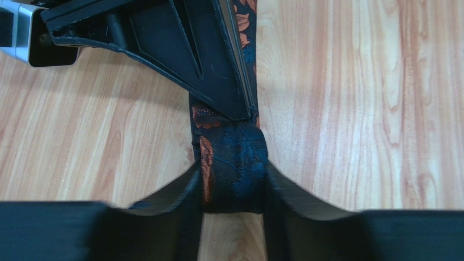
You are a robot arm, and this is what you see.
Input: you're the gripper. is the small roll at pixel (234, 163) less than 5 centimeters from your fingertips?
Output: yes
